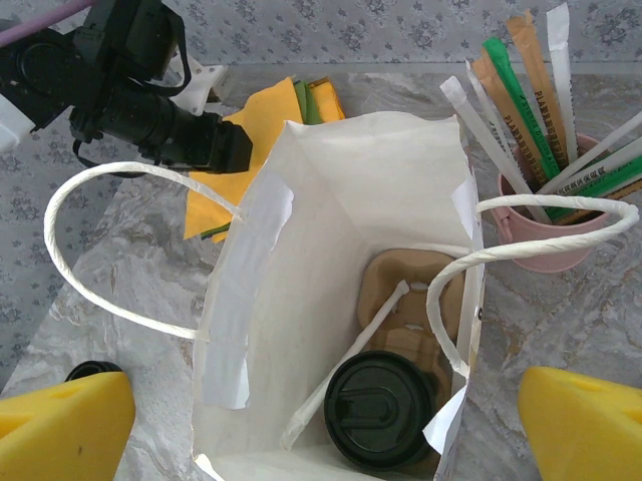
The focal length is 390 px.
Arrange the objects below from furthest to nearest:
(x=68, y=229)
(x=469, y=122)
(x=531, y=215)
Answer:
(x=68, y=229) > (x=531, y=215) > (x=469, y=122)

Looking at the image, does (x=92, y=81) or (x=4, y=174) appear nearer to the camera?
(x=92, y=81)

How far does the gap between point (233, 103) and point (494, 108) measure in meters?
0.520

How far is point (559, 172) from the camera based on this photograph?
1.179 ft

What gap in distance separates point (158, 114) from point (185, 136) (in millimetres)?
39

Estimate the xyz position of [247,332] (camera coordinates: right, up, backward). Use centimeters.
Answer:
(-4.9, -6.0, -25.8)

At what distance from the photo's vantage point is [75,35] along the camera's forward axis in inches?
12.75

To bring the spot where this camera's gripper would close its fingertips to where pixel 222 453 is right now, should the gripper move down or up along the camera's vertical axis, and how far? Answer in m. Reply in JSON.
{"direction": "down", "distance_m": 0.080}

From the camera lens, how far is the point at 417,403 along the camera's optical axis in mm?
293

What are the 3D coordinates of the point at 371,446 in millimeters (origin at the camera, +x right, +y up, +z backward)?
(37, -154, -290)

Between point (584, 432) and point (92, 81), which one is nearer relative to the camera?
point (584, 432)

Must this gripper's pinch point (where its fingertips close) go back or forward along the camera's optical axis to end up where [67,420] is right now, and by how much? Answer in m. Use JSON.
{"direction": "back", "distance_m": 0.022}

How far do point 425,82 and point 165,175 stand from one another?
0.486 metres

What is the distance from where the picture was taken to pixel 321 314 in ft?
1.193

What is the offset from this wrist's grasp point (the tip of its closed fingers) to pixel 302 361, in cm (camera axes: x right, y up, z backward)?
(-1.8, -6.6, -23.5)

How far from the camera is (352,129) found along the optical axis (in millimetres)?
249

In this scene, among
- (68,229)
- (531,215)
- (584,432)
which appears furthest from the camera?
(68,229)

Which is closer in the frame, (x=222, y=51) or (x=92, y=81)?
(x=92, y=81)

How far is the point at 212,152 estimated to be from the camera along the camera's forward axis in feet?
1.433

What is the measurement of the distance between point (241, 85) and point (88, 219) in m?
0.399

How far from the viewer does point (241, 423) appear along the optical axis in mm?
238

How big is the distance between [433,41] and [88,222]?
0.704m

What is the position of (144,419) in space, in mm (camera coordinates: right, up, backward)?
(-239, -240, -522)

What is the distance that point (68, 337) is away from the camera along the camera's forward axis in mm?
639

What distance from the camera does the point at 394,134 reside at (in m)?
0.243

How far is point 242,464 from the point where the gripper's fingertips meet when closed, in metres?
0.151

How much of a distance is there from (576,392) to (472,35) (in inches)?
22.67
